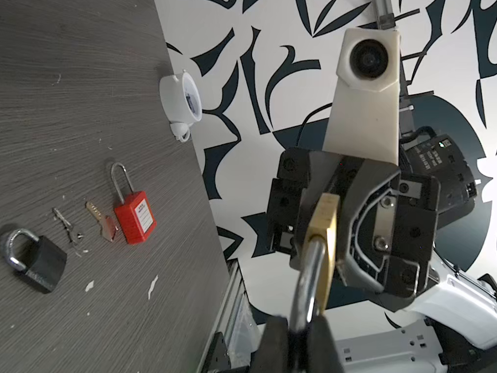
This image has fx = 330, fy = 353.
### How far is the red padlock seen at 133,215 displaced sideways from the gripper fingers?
left 177 millimetres

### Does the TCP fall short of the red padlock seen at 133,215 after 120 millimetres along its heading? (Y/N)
Y

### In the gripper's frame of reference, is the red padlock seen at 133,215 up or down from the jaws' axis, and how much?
down 141 millimetres

